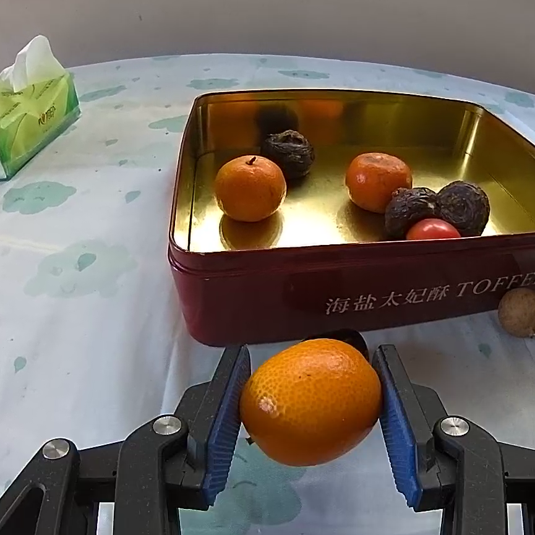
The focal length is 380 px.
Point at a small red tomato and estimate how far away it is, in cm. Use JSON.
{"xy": [433, 229], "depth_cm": 18.5}
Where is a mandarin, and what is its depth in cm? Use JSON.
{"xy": [311, 402], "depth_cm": 9.1}
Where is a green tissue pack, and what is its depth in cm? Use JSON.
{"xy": [13, 117], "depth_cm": 23.9}
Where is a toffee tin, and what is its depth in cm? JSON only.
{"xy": [370, 287], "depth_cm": 14.9}
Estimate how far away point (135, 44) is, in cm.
61.2
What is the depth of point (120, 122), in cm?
33.2
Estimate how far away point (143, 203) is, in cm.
23.0
